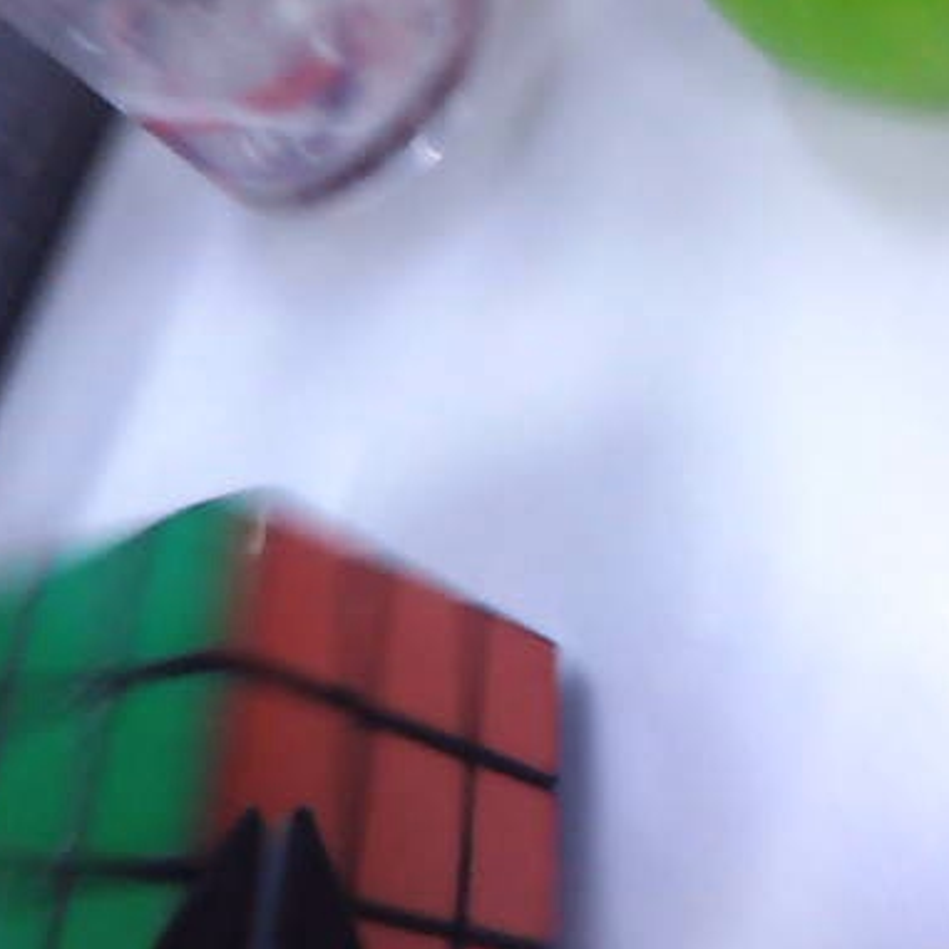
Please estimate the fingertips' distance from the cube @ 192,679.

Looks like 2 centimetres.

